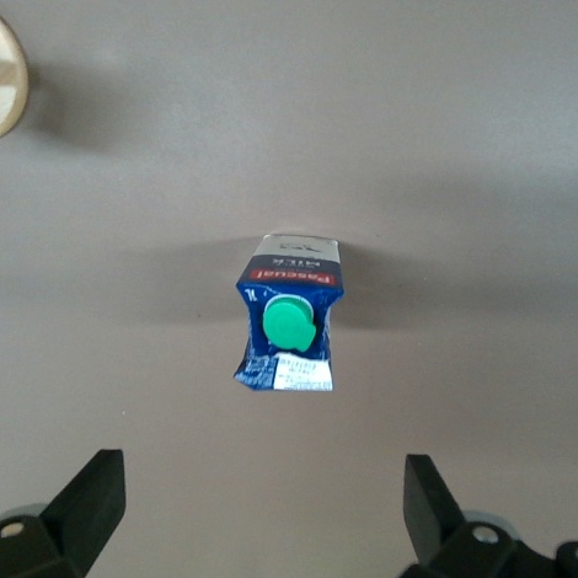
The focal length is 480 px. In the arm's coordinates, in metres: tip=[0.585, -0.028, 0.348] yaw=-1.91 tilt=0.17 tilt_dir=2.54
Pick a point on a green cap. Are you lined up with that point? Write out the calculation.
Green cap: pixel (289, 328)
Spot straight below the gripper: (288, 341)
Error right in the image: about 0.001 m
Error up in the image: about 0.009 m
Image right, in the arm's axes = (cos(yaw), sin(yaw)) = (cos(-1.91), sin(-1.91)) = (-0.333, -0.943)
Image up, in the arm's axes = (-sin(yaw), cos(yaw)) = (0.943, -0.333)
Move = error right * image right + error up * image up = 0.001 * (-0.333, -0.943) + 0.009 * (0.943, -0.333) = (0.008, -0.004) m
Target = tip + move = (0.585, -0.028) + (0.008, -0.004) = (0.593, -0.032) m
Distance to move = sqrt(0.008^2 + (-0.004)^2) = 0.009 m
Lined up (within 0.02 m)? 0.009 < 0.02, so yes
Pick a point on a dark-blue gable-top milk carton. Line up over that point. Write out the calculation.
Dark-blue gable-top milk carton: pixel (289, 285)
Spot straight below the gripper: (288, 341)
Error right in the image: about 0.001 m
Error up in the image: about 0.033 m
Image right, in the arm's axes = (cos(yaw), sin(yaw)) = (cos(-1.91), sin(-1.91)) = (-0.333, -0.943)
Image up, in the arm's axes = (-sin(yaw), cos(yaw)) = (0.943, -0.333)
Move = error right * image right + error up * image up = 0.001 * (-0.333, -0.943) + 0.033 * (0.943, -0.333) = (0.031, -0.012) m
Target = tip + move = (0.585, -0.028) + (0.031, -0.012) = (0.616, -0.040) m
Distance to move = sqrt(0.031^2 + (-0.012)^2) = 0.033 m
Lined up before the move (within 0.02 m)? 0.033 >= 0.02, so no
